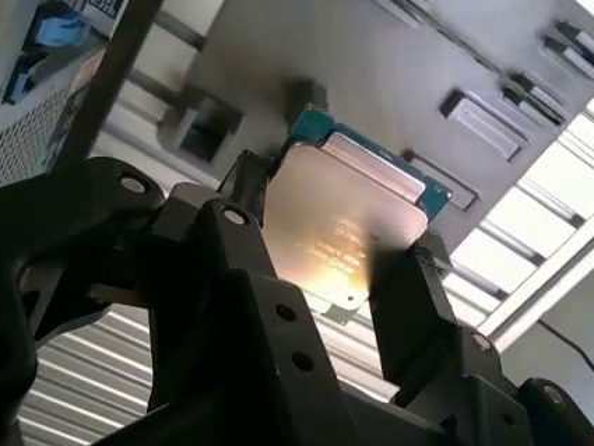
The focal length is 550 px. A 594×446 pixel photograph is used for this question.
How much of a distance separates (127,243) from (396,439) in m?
0.058

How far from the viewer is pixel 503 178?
0.369m

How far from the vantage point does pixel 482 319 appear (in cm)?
43.9

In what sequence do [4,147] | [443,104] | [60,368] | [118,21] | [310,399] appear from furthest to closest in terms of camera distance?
[60,368] > [443,104] > [118,21] > [4,147] > [310,399]

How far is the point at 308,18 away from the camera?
323 mm

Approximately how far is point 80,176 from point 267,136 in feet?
0.854

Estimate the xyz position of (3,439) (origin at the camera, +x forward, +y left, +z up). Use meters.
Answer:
(0.063, 0.034, -0.025)

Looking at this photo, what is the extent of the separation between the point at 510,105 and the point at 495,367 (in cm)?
27.2

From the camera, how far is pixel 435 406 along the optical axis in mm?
103

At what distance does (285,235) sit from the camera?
144mm

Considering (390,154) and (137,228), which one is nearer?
(137,228)

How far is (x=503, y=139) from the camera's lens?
13.68 inches

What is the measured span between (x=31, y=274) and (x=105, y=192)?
0.080 ft

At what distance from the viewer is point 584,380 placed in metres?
1.616

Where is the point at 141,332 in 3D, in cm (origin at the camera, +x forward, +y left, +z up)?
(44.6, 12.5, -8.8)

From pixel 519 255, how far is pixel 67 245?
0.382 m

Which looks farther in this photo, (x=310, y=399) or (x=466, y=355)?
(x=466, y=355)

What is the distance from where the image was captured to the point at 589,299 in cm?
146.5

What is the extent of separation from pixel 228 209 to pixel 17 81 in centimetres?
12.5

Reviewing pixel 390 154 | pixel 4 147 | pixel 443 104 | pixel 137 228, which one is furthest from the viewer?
pixel 443 104

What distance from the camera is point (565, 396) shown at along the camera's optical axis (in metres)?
0.110

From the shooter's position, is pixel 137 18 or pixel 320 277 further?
pixel 137 18

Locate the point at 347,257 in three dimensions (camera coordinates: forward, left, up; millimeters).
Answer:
(147, -14, -9)
